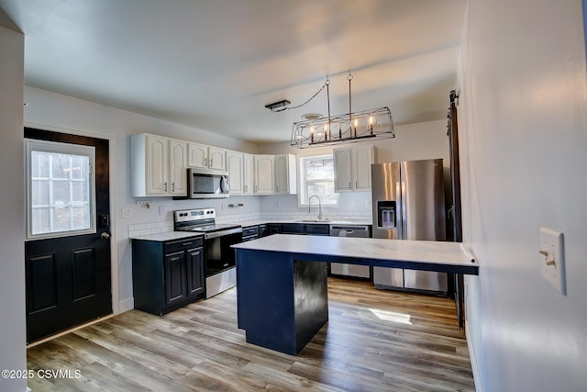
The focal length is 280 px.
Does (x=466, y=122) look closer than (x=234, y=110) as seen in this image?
Yes

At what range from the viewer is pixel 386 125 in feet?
14.5

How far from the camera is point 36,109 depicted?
8.87ft

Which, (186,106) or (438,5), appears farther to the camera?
(186,106)

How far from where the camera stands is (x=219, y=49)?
6.92ft

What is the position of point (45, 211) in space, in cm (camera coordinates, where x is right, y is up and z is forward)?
(-246, -15, 276)

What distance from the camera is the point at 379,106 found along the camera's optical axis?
354 cm

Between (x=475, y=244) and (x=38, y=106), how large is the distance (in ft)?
13.0

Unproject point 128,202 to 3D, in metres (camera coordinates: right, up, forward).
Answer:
(-2.03, -0.08, 3.43)

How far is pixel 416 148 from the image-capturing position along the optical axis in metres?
4.38

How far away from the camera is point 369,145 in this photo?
4477 millimetres

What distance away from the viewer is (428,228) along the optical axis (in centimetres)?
367

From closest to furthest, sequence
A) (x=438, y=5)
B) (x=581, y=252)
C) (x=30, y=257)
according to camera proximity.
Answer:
(x=581, y=252)
(x=438, y=5)
(x=30, y=257)

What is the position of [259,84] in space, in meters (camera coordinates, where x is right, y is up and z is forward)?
(-0.34, 1.10, 2.75)

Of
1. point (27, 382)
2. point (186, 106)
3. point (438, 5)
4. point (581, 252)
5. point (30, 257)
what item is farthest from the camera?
point (186, 106)

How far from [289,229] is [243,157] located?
58.3 inches

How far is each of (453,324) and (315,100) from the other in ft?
9.15

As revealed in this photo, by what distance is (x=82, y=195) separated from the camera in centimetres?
306

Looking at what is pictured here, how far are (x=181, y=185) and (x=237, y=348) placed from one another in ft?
7.19

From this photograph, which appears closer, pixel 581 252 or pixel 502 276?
pixel 581 252

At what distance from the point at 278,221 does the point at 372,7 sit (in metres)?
3.76

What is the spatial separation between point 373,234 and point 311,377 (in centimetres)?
237

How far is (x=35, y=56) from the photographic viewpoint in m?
2.14
